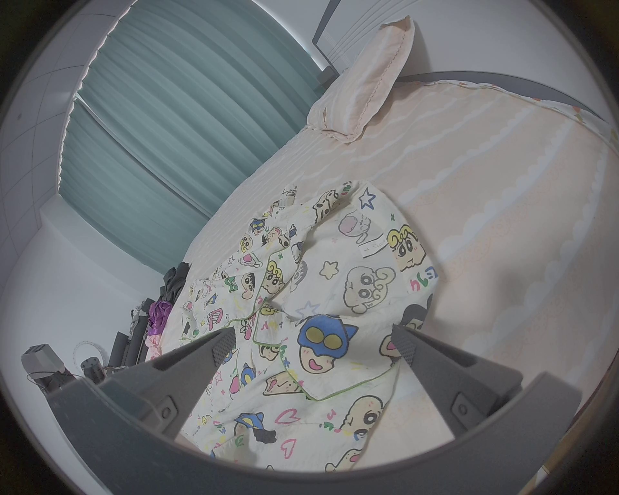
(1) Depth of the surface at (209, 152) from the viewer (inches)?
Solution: 48.7 in
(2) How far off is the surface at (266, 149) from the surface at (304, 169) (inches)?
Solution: 46.3 in
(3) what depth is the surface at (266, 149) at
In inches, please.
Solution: 52.2 in
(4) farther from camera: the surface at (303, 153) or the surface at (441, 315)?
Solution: the surface at (303, 153)
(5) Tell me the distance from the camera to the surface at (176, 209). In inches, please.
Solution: 60.0 in
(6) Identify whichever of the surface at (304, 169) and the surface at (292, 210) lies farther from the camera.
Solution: the surface at (304, 169)
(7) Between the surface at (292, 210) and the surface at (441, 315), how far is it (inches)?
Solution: 9.0 in
